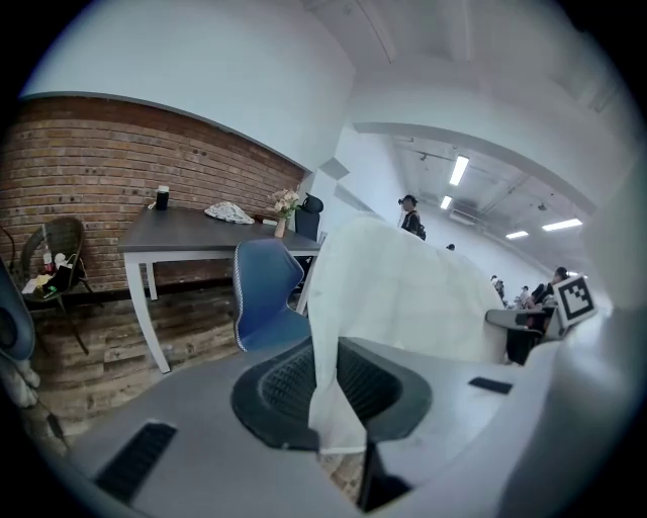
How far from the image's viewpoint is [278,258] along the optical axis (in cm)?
72.7

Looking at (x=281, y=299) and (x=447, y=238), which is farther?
(x=447, y=238)

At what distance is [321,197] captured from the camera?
182.6 centimetres

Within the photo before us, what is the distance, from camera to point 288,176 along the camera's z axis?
1.553 metres

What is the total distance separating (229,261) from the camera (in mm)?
1417

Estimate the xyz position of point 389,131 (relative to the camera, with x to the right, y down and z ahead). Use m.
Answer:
(0.695, -1.447, 1.329)

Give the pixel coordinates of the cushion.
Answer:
(404, 294)

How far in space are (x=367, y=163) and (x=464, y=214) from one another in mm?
4556

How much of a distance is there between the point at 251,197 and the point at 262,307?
45.98 inches

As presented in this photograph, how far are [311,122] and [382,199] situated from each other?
2.759 metres

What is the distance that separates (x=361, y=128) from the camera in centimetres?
148.1

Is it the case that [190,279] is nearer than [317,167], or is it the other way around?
[190,279]

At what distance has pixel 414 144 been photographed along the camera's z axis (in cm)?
251.5

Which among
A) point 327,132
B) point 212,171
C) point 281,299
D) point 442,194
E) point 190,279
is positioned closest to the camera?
point 281,299

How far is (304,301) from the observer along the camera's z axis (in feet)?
4.427

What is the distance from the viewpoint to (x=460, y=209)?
4.247 m

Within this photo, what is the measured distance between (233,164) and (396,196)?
4.556m

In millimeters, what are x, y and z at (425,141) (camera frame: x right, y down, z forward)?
(1954, -2393, 2276)
